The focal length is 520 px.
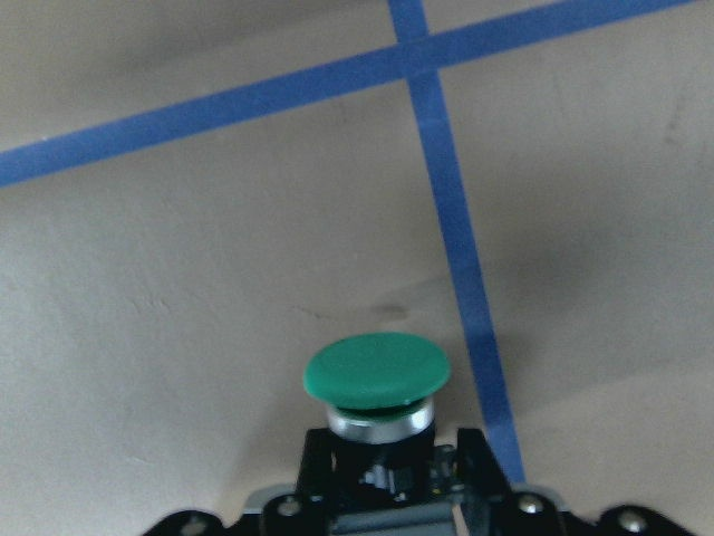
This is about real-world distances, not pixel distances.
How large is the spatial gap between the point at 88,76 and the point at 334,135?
0.254 feet

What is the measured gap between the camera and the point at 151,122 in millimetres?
161

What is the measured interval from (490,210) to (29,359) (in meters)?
0.16

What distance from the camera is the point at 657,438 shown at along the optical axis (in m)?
0.18

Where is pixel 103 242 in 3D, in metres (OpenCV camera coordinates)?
(-0.084, -0.008, 0.168)

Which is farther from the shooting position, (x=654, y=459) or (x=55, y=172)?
(x=654, y=459)

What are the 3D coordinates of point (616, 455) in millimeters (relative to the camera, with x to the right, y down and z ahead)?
(91, 67, 185)

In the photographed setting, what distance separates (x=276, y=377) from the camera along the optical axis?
17.8cm

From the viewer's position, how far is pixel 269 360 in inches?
6.95

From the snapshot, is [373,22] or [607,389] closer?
[373,22]

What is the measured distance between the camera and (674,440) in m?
0.18

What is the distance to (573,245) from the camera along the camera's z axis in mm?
171

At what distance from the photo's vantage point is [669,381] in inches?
7.09

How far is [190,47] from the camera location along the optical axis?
0.516 feet

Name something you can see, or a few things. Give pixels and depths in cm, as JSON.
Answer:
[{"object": "green button", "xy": [376, 375], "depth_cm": 14.9}]

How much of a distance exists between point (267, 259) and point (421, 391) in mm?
66
